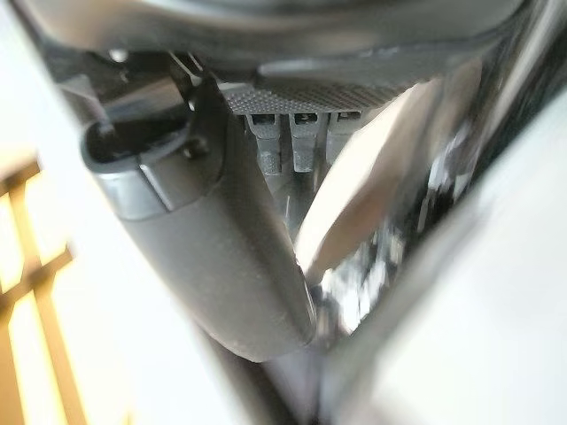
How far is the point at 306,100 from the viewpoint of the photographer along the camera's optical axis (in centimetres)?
7.1

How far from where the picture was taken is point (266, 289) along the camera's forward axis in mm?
78

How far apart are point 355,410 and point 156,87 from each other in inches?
6.82

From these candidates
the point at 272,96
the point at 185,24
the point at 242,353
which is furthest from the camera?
the point at 242,353

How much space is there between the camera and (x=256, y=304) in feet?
0.261

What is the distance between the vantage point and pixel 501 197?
8.84 inches

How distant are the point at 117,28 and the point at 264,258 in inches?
2.17

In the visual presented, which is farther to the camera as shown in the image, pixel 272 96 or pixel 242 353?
pixel 242 353

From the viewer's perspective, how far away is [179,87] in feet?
0.160

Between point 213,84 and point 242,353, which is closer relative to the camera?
point 213,84

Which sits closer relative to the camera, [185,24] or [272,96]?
[185,24]

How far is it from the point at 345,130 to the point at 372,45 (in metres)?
0.067

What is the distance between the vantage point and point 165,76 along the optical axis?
48 millimetres

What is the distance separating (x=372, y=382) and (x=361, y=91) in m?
0.157

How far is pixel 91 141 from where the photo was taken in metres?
0.056

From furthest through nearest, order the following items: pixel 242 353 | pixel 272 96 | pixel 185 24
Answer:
pixel 242 353 > pixel 272 96 > pixel 185 24

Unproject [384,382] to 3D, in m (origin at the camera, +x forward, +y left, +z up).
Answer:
(0.154, -0.058, -0.093)

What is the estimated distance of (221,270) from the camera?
6.9cm

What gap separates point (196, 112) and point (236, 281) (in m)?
0.043

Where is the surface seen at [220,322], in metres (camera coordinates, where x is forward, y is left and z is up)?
(0.082, 0.019, -0.031)

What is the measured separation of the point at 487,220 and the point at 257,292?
21.9cm

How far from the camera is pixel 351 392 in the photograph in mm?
153

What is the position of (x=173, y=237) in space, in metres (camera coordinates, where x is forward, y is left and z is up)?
(0.060, 0.025, -0.004)
